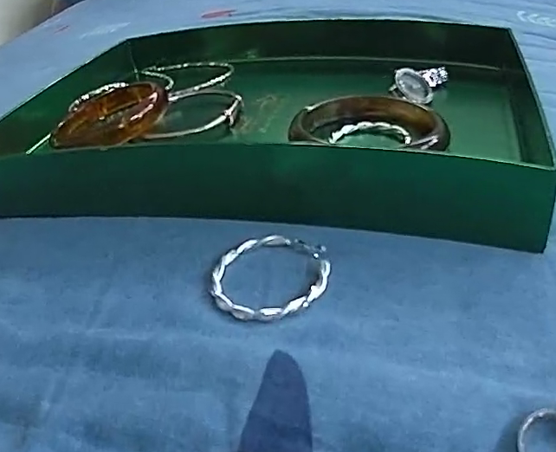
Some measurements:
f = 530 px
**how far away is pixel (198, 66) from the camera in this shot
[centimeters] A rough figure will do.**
About 41 cm.

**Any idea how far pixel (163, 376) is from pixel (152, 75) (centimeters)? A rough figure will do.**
About 32 cm.

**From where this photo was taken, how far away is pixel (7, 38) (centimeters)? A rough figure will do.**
About 143 cm.

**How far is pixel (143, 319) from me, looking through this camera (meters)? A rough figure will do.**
About 0.17 m.

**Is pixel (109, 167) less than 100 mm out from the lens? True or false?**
False.

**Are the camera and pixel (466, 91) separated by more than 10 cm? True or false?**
True.

